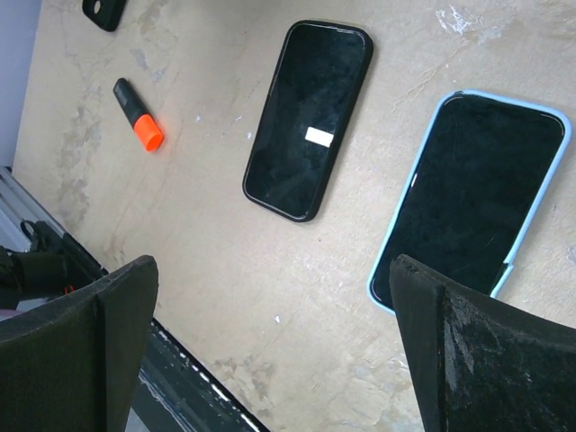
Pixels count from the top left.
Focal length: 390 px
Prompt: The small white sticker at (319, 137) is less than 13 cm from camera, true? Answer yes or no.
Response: no

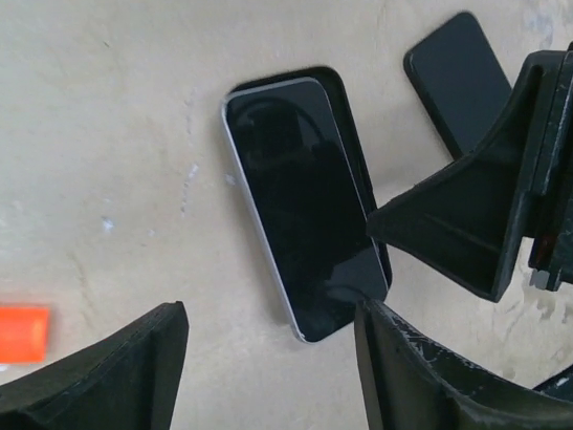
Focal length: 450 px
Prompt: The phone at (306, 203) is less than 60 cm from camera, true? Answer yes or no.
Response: yes

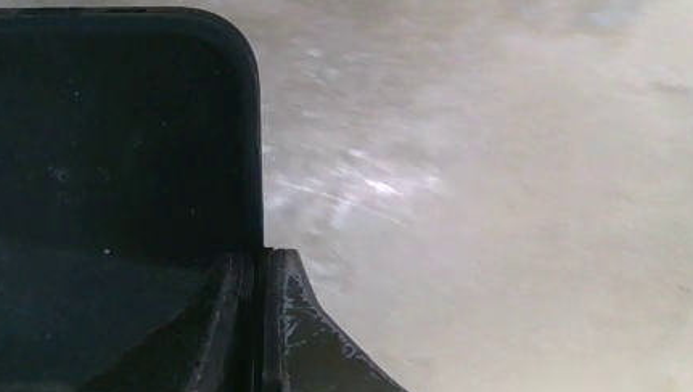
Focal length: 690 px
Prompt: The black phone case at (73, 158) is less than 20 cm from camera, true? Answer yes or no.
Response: yes

